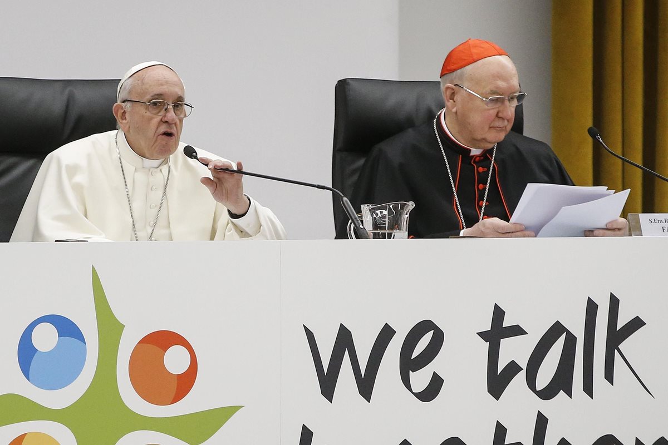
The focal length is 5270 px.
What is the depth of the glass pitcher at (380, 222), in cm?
1198.0
